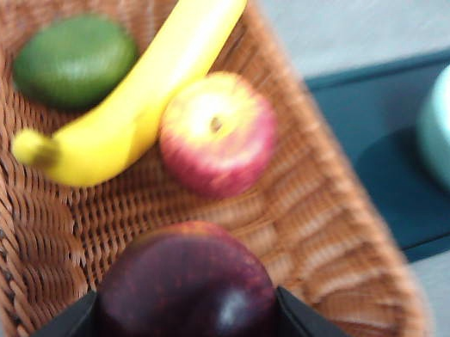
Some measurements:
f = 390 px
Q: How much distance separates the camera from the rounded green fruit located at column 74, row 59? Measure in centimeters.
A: Depth: 24 cm.
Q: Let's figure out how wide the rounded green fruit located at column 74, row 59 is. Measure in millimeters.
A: My estimate is 72 mm.
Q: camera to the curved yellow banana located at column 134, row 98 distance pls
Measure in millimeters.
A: 237 mm.
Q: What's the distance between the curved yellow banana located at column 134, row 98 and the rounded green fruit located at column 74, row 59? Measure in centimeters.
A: My estimate is 4 cm.
